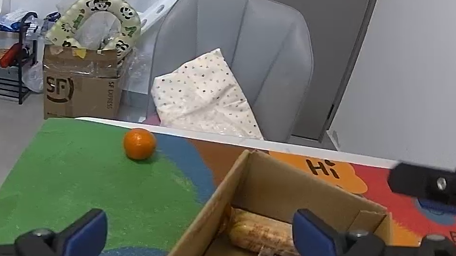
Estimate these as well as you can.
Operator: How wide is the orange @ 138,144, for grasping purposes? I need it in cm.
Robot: Around 4.4 centimetres, I'd say.
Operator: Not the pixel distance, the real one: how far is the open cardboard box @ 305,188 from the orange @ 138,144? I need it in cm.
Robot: I'd say 22.5 centimetres.
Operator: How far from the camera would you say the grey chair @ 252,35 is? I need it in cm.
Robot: The depth is 107.0 centimetres.
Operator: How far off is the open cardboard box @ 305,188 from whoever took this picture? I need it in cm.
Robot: 33.4 centimetres, roughly.
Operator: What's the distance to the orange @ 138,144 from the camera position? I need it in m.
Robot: 0.459 metres from the camera.
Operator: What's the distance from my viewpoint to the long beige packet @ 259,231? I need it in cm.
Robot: Its depth is about 32.9 centimetres.
